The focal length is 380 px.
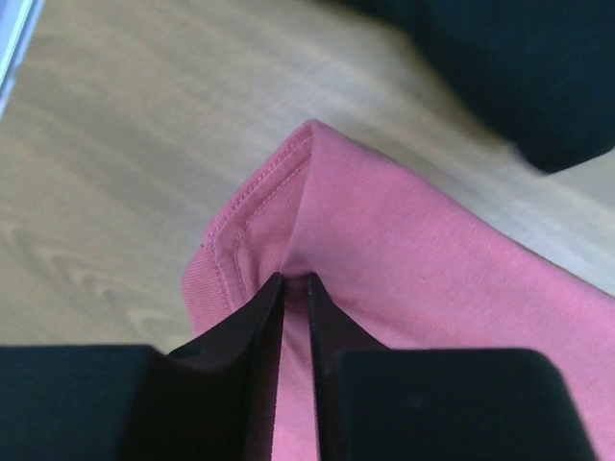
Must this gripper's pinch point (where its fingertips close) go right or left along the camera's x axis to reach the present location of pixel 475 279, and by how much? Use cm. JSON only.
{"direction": "right", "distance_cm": 6.9}

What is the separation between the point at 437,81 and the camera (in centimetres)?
13.4

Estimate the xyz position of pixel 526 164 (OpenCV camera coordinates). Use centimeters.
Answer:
(7.8, -2.5, 13.5)

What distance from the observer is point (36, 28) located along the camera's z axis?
15.2 cm

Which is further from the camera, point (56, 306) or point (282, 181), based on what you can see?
point (56, 306)

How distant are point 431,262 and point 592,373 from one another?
0.076 meters

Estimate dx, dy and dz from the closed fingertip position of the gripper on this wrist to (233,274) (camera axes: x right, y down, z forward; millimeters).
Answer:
(-25, -3, 4)

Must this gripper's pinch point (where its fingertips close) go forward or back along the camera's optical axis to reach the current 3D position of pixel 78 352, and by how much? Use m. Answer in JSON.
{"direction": "back", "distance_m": 0.116}

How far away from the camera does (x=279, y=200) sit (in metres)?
0.146

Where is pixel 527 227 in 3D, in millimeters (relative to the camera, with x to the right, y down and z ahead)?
(81, -3, 140)

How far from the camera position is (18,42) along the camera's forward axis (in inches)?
6.09

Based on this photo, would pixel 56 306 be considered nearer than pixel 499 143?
No

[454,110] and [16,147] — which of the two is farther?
[16,147]

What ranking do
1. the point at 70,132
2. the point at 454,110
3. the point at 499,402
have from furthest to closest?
the point at 70,132 → the point at 454,110 → the point at 499,402

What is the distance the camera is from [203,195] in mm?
156

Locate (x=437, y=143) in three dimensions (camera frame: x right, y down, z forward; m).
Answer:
(0.047, -0.034, 0.138)

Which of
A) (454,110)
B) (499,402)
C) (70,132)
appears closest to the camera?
(499,402)

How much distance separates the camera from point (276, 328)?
116mm

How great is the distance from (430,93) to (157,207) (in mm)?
118

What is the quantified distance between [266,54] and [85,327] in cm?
15.0

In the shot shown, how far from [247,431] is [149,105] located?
132 mm

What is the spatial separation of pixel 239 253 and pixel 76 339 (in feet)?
0.326

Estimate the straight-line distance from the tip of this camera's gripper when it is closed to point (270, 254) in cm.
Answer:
1.5

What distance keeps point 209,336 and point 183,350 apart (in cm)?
1.1

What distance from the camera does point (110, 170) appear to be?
16.0 cm

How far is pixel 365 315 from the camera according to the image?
0.153 m

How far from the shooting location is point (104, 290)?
17.2 cm
